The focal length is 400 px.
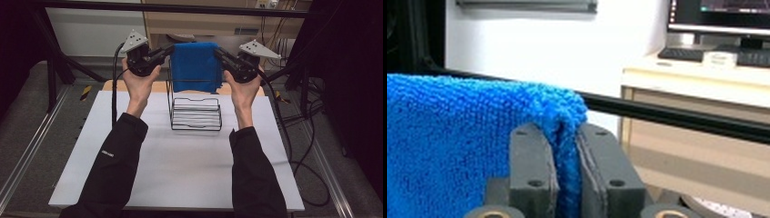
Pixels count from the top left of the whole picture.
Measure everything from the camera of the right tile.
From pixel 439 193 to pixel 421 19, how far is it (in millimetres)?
1417

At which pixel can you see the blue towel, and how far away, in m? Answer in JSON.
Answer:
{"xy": [428, 185], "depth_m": 0.154}

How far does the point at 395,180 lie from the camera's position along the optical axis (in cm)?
16.3

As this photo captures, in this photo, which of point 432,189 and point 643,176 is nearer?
point 432,189

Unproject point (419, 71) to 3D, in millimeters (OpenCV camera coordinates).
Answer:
(-597, -143, 1439)

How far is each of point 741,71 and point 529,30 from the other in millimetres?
732

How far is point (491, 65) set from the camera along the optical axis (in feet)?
5.346

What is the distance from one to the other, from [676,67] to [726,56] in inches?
5.99

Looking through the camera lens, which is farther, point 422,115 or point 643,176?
point 643,176

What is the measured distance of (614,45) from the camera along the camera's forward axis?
1.377 metres

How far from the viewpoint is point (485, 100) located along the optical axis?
4.96 inches

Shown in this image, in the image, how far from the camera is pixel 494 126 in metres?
0.124

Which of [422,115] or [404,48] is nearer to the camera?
[422,115]

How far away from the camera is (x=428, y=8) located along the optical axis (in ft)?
4.946

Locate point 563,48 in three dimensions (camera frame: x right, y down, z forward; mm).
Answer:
(-62, -215, 1463)

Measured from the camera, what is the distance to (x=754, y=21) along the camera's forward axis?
1560 millimetres

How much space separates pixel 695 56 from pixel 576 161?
4.801ft

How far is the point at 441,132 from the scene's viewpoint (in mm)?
141
